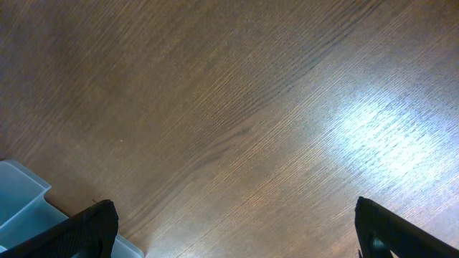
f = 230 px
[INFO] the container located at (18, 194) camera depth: 304 mm
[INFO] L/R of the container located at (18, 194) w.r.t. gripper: left
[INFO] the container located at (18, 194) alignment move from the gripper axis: 277 mm left, then 135 mm down
